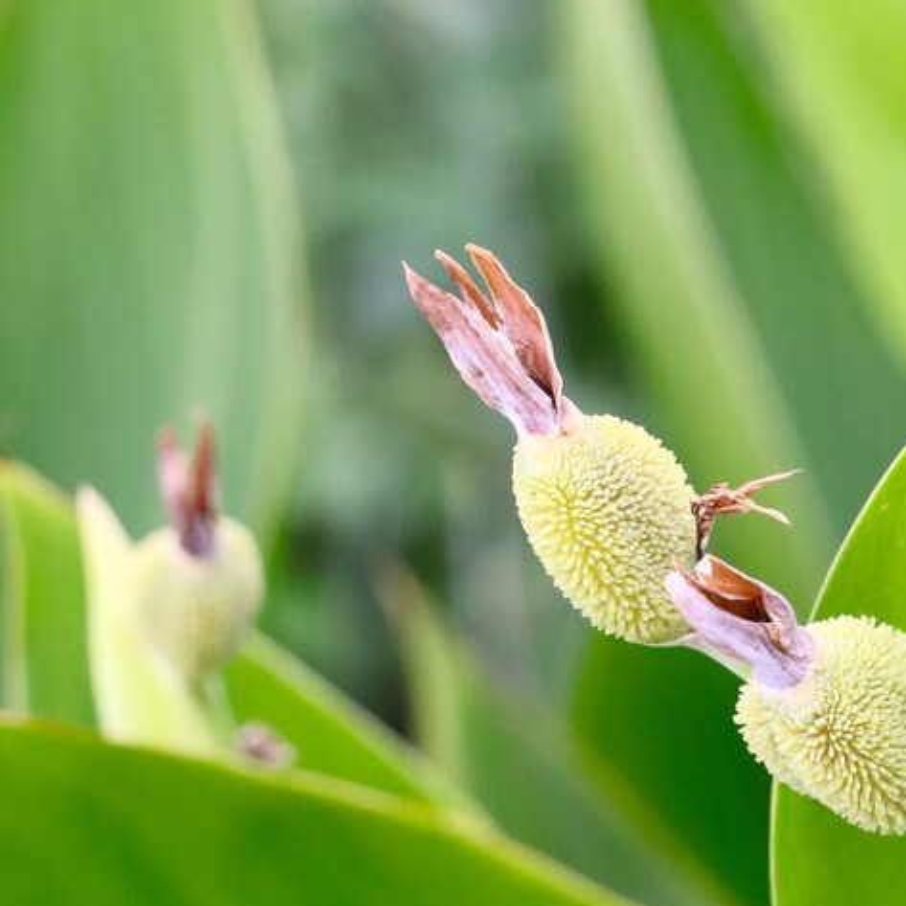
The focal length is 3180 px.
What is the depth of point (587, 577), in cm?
31.6
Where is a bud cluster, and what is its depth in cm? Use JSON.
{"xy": [682, 594], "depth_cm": 31.4}
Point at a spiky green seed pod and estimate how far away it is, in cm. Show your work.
Pixel: (608, 521)
Endpoints: (569, 416), (659, 640)
Size in the image = √((659 - 569)² + (640 - 416)²) = 241 px
Physical size ≈ 2.4 cm
Depth = focal length × physical size / size in the image = 3180 × 2.4 / 241 = 31.7 cm
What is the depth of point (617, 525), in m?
0.316
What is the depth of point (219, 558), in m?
0.388
